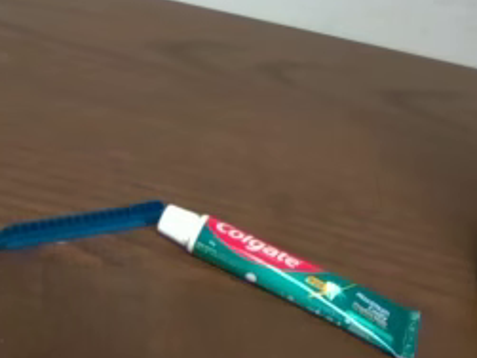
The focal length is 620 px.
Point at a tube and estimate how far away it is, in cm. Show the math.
Position in the image: (320, 292)
Edge pixels: (164, 212), (415, 338)
Size in the image = √((415 - 164)² + (338 - 212)²) = 281 px
Actual size ≈ 14.5 cm
Distance = focal length · actual size / size in the image = 620 · 14.5 / 281 = 32.0 cm
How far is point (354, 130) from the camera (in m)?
0.485
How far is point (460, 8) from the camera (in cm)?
61.1
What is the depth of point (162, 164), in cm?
39.5
